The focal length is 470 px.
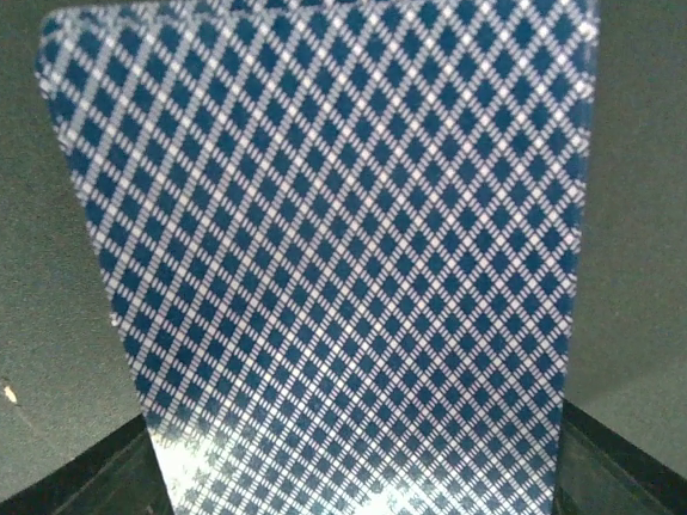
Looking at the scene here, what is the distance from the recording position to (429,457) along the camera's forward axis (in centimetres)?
7.0

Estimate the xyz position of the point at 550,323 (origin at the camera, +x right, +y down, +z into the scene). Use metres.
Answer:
(0.027, 0.009, 0.061)

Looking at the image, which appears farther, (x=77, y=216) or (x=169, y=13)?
(x=77, y=216)

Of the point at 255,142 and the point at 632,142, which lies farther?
the point at 632,142

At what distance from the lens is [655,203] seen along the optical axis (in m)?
0.078

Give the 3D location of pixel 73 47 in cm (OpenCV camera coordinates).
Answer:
(-2.9, -2.3, 5.0)

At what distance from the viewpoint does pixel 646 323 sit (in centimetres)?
8.7

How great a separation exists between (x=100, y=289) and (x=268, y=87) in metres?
0.056

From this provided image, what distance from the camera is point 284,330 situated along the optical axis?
6.2cm

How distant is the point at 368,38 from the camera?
0.161ft

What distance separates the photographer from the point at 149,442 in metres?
0.070

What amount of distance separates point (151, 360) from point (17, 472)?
68 millimetres

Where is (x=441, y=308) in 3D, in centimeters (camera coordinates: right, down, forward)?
(1.3, 0.7, 6.1)

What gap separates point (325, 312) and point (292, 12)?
0.035 metres

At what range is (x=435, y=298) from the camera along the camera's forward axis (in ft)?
0.197

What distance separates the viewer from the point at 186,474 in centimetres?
7.1

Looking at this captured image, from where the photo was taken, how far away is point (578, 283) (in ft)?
0.276

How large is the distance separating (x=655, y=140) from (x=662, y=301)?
0.100 ft

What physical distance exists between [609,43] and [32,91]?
90 millimetres

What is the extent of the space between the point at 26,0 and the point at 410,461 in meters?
0.089
